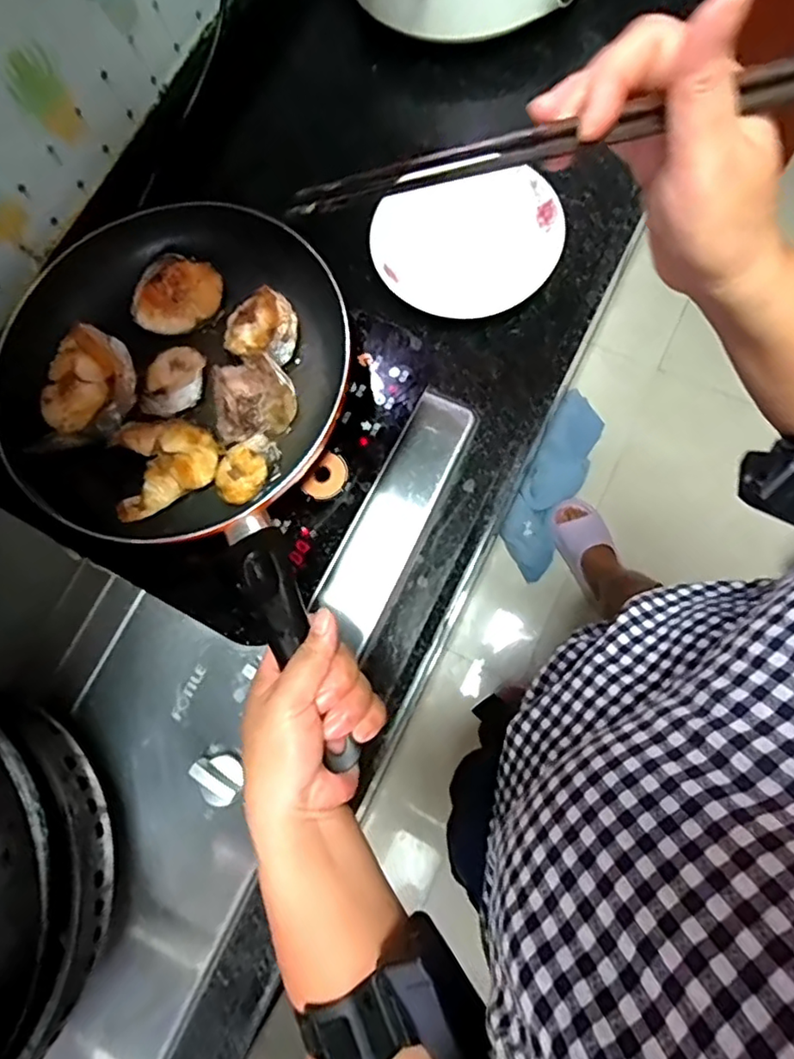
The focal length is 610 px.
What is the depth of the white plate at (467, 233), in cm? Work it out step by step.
Edges: (368, 243), (565, 243)
Physical span ≈ 20.6 cm
Apparent span = 565 − 368 = 197 px
Distance from the camera = focal length × physical span ÷ apparent span = 610 × 20.6 ÷ 197 = 63.8 cm
